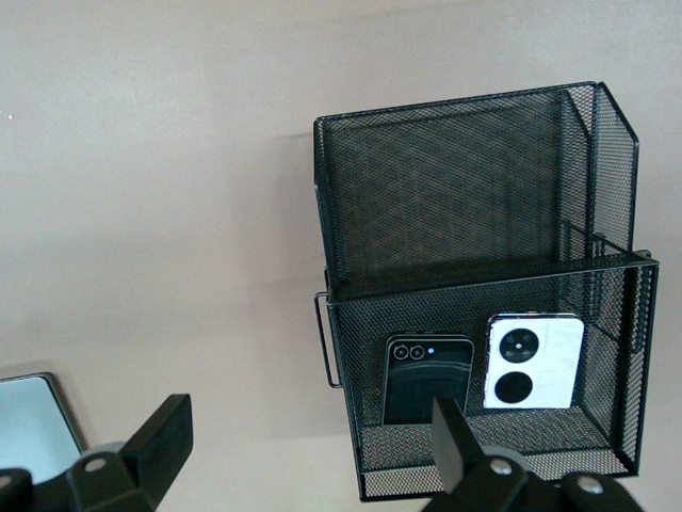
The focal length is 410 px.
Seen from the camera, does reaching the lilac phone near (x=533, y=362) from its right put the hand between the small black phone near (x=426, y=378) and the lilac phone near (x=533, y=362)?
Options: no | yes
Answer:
no
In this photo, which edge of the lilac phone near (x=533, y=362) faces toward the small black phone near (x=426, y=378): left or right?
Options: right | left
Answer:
left
